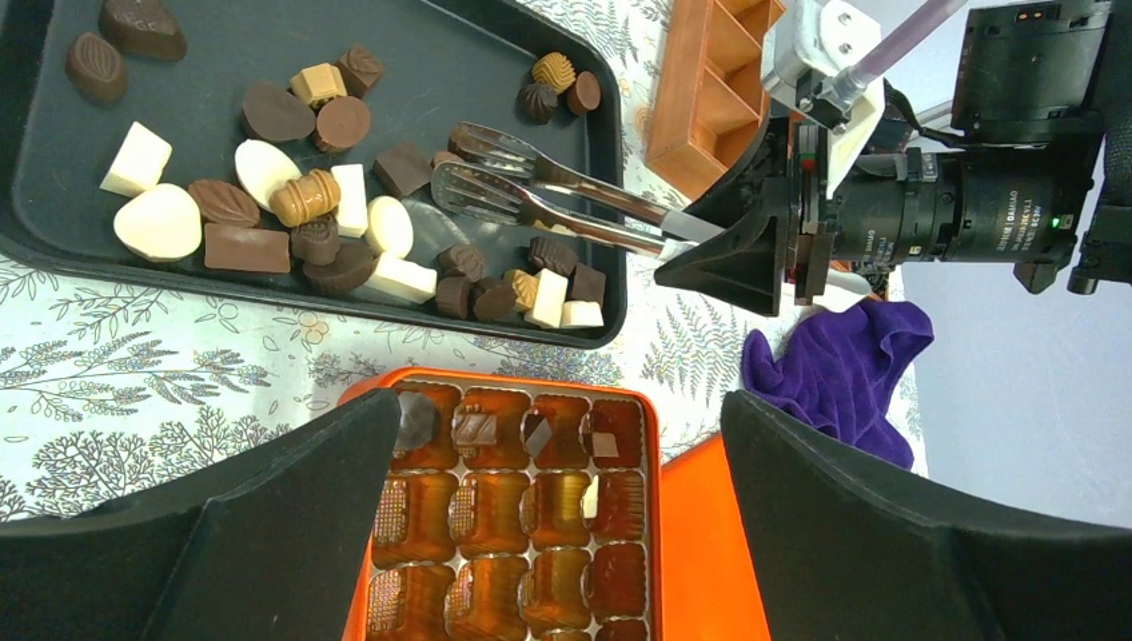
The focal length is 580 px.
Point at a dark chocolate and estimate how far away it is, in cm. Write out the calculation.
Pixel: (96, 66)
Edge pixels: (78, 88), (115, 51)
Size in the image = √((115 - 78)² + (88 - 51)²) = 52 px
True size ≈ 2.3 cm
Depth = focal length · true size / size in the image = 580 · 2.3 / 52 = 25.7 cm
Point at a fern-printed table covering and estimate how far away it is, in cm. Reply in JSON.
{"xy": [155, 377], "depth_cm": 25.3}
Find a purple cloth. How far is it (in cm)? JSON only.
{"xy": [830, 381], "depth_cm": 56.4}
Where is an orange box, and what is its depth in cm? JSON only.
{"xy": [543, 390], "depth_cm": 32.0}
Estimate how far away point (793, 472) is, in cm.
10.3
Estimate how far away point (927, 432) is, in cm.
79.9
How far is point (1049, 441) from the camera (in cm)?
70.1
